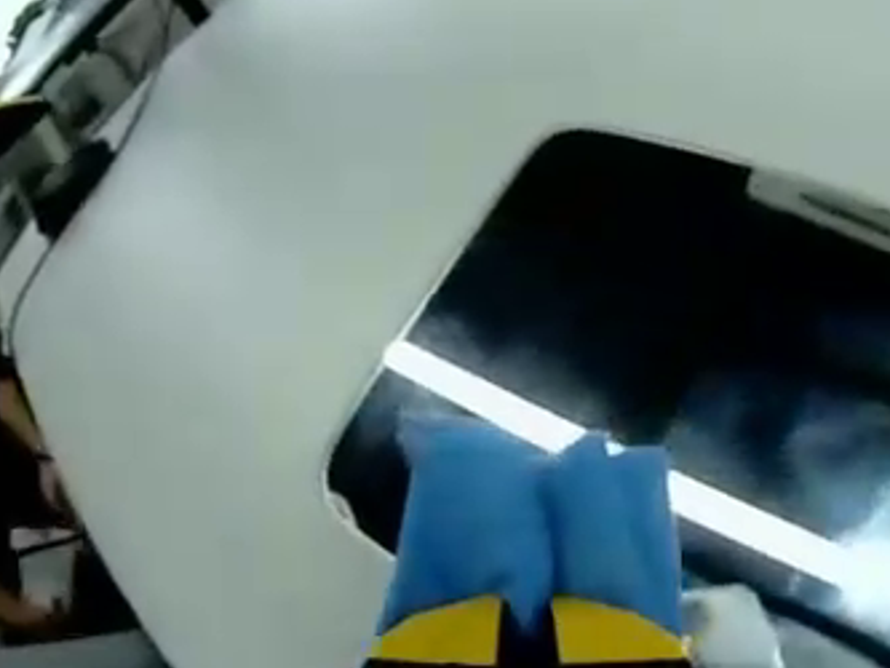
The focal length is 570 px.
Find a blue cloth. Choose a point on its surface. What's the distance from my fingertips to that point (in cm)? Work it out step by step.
Where the fingertips would meet: at (544, 578), depth ≈ 12.8 cm
Blue cloth: at (506, 522), depth ≈ 11.3 cm
Forward = object depth - fingertip depth = 11.3 - 12.8 = -1.5 cm
Right of the fingertips ≈ -1.0 cm
Down from the fingertips ≈ -1.9 cm
Total distance = √(forward² + right² + down²) = √((-1.5)² + (-1.0)² + (-1.9)²) = 2.6 cm
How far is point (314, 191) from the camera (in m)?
0.24
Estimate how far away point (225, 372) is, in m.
0.20
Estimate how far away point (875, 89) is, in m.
0.17
